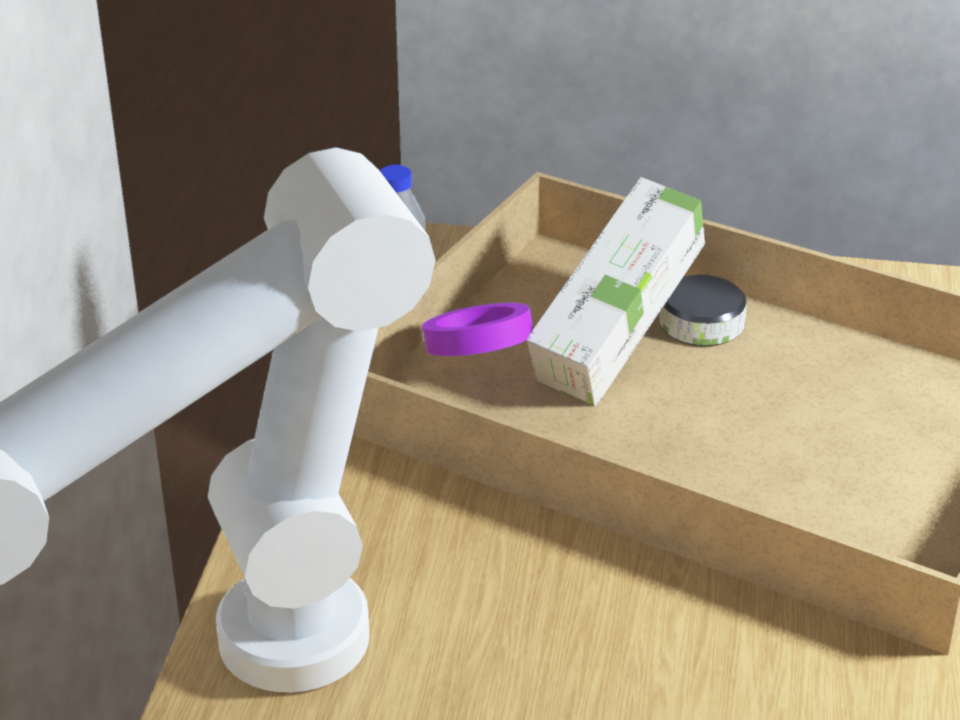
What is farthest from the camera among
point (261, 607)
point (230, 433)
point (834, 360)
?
point (230, 433)

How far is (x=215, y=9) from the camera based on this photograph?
13.807 feet

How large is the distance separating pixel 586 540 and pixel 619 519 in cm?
3.4

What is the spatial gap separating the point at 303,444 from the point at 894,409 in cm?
65.3

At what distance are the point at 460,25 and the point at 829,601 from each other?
3.169 ft

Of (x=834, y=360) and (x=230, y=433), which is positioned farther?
(x=230, y=433)

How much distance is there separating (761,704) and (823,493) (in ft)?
0.876

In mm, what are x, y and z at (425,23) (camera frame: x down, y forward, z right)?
(-403, 2222, -65)

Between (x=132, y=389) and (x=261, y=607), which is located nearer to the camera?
(x=132, y=389)

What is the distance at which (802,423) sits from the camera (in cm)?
173.1

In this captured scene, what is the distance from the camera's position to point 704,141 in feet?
7.386

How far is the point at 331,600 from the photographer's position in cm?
146.4

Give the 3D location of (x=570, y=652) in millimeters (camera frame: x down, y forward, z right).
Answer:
(235, 1492, 73)

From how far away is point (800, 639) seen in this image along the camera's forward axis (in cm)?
150.2

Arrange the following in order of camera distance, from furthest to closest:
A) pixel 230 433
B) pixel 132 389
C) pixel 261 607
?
1. pixel 230 433
2. pixel 261 607
3. pixel 132 389

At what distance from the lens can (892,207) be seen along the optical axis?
2261 millimetres

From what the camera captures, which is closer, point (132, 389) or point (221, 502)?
point (132, 389)

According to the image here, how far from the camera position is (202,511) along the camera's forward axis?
109.20 inches

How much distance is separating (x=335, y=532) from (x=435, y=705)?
16.8 centimetres

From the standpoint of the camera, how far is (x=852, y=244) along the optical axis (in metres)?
2.299

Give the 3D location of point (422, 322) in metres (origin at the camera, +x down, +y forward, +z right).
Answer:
(-0.037, 1.829, -0.057)

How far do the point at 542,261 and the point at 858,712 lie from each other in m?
0.686

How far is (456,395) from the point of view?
5.806 ft
